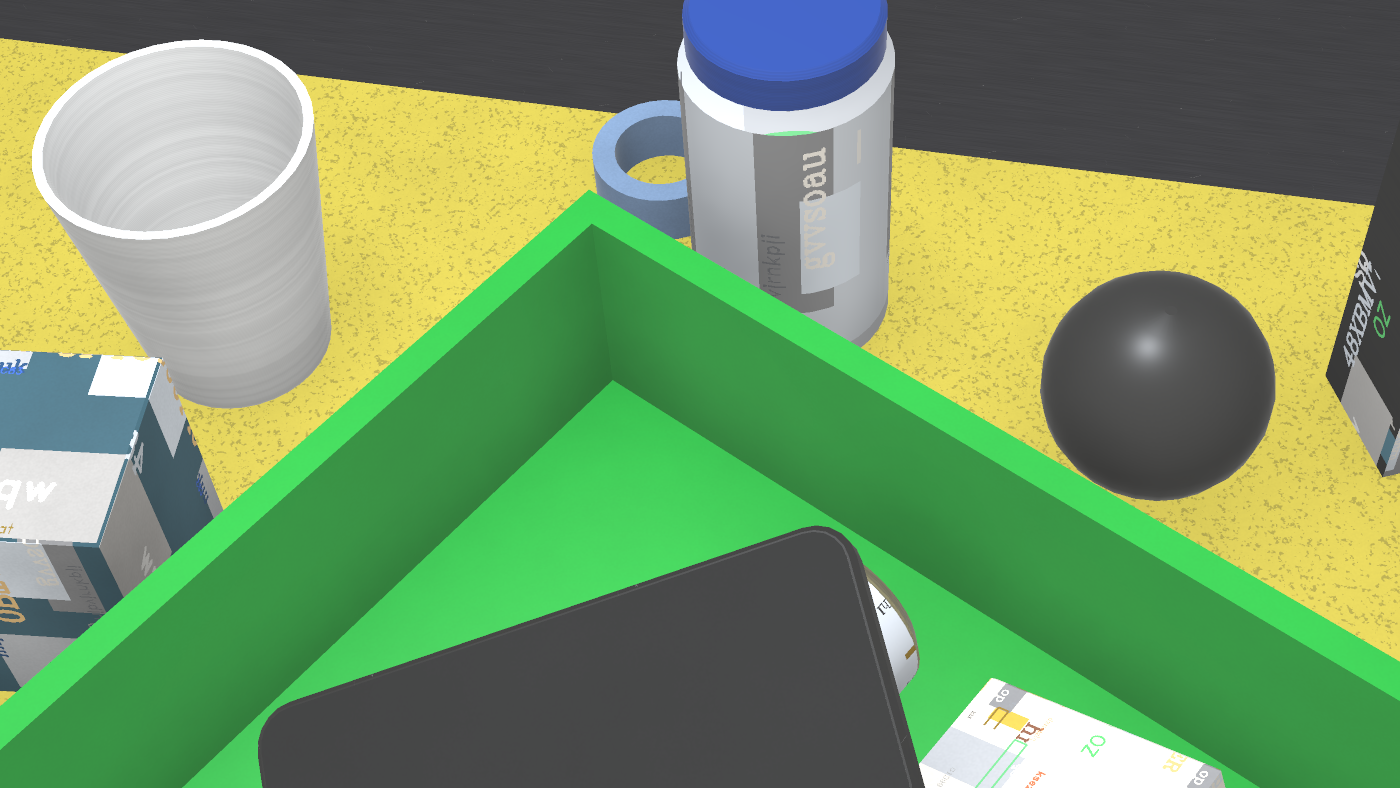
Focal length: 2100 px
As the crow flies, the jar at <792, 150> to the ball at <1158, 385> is 0.120 m.
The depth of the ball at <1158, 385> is 0.577 m.
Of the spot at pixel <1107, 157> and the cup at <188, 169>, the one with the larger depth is the spot at pixel <1107, 157>.
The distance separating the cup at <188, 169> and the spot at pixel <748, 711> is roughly 0.294 m.
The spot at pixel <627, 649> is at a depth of 0.487 m.
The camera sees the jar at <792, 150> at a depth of 0.579 m.
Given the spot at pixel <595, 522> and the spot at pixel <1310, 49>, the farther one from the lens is the spot at pixel <1310, 49>.
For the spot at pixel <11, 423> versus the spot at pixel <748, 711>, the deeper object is the spot at pixel <11, 423>.
